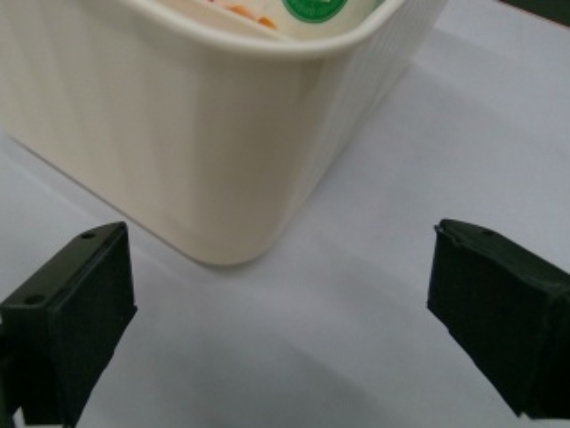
The surface at column 528, row 332 closer than 13 cm to the lens? Answer yes or no.
Yes.

The surface at column 426, row 100 closer than 20 cm to the lens? Answer yes or no.
No.

The surface at column 341, row 307 closer than 7 cm to the lens? Answer yes or no.
No.

